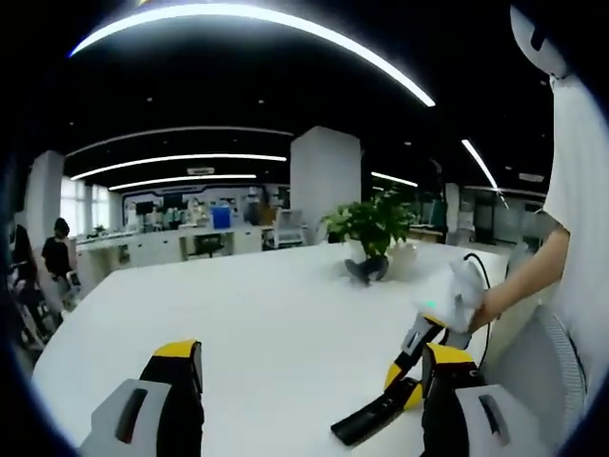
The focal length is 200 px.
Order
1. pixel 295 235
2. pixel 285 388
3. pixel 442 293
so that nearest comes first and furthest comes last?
pixel 442 293 → pixel 285 388 → pixel 295 235

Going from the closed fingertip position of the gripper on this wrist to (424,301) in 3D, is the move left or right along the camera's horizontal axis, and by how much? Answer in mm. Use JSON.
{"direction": "right", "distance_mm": 126}

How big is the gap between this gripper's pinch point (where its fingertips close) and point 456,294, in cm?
15.5

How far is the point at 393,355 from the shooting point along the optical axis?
31.7 centimetres

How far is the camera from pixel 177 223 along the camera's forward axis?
330.3 centimetres

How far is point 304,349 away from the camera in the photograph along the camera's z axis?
35.1cm

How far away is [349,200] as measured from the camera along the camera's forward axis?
8.834 ft

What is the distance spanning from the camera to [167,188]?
3379 mm

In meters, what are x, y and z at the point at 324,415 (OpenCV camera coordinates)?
(0.014, 0.233, 0.199)

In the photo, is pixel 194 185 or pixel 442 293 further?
pixel 194 185

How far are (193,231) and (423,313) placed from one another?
2.478 m

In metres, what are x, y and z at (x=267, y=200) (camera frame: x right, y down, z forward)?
(-0.976, -0.898, 4.047)

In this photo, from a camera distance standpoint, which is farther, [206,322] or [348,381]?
[206,322]

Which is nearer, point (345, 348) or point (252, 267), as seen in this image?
point (345, 348)

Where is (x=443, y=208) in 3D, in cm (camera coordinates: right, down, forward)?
(115.2, -31.0, 151.8)

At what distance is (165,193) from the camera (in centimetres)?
335.1

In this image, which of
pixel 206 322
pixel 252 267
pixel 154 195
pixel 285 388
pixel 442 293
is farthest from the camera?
pixel 154 195

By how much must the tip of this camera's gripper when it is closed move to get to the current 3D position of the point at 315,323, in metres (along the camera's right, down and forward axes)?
(0.004, 0.135, 0.323)

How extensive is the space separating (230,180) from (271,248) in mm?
2448

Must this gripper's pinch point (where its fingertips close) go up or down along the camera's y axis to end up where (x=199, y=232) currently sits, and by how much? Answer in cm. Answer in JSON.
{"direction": "up", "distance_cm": 17.9}

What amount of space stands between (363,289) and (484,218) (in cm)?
555.2

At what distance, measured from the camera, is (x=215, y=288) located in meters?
0.625

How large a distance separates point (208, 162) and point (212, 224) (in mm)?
2150

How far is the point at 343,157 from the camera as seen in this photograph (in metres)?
2.605

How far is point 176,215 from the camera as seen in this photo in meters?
3.288

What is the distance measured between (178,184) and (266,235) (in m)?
2.835

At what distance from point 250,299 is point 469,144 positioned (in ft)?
11.252
